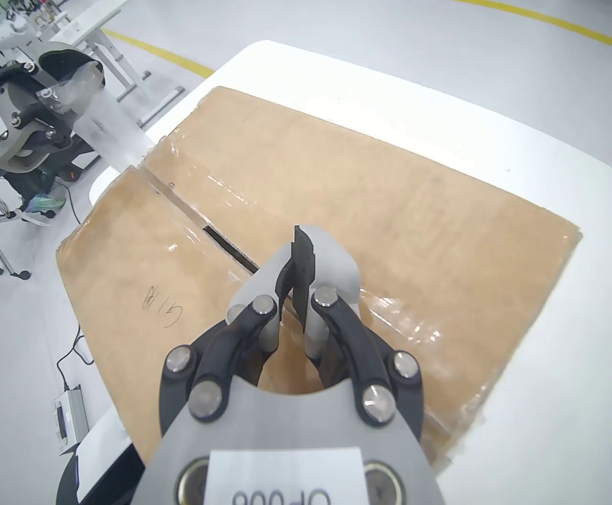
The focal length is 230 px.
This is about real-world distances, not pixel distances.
Give an estimate of the distance between the spot at (69, 214) and the spot at (412, 277).
~224.4 centimetres
Need depth of the spot at (351, 344) from the camera.
~7.0 centimetres
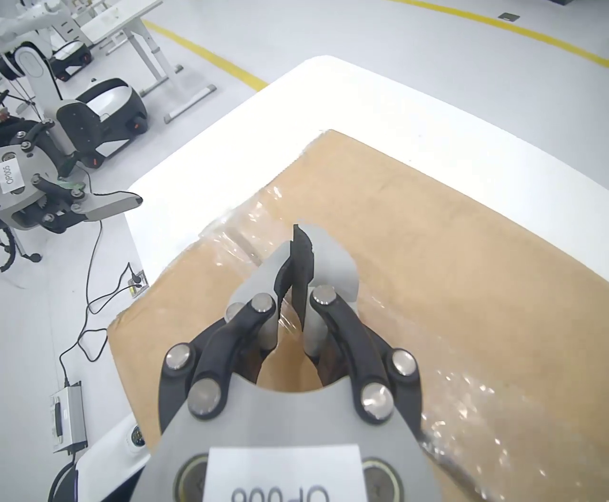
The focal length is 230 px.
Give an estimate of the distance between the spot at (136, 119) and the spot at (48, 174).
~191.1 centimetres
Need depth of the spot at (311, 153) from the camera.
~18.3 centimetres
